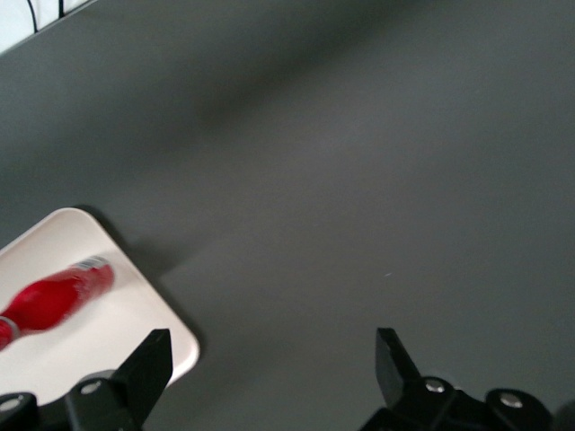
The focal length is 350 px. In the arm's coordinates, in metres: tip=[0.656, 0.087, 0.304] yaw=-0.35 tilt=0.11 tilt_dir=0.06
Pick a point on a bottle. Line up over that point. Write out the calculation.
Bottle: at (54, 294)
Spot straight below the gripper: (262, 236)
Offset right in the picture ≈ -0.205 m
Offset up in the picture ≈ -0.036 m
Picture right, in the arm's axes = (cos(yaw), sin(yaw)) = (cos(-0.35), sin(-0.35)) = (0.939, -0.343)
Picture up, in the arm's axes = (-sin(yaw), cos(yaw)) = (0.343, 0.939)
Move = offset right * picture right + offset up * picture up = -0.205 * (0.939, -0.343) + (-0.036) * (0.343, 0.939) = (-0.205, 0.037) m
Target = tip + move = (0.656, 0.087) + (-0.205, 0.037) = (0.451, 0.124) m
Length of the move = sqrt((-0.205)^2 + 0.037^2) = 0.208 m
Lined up already (within 0.02 m)? 0.208 >= 0.02, so no
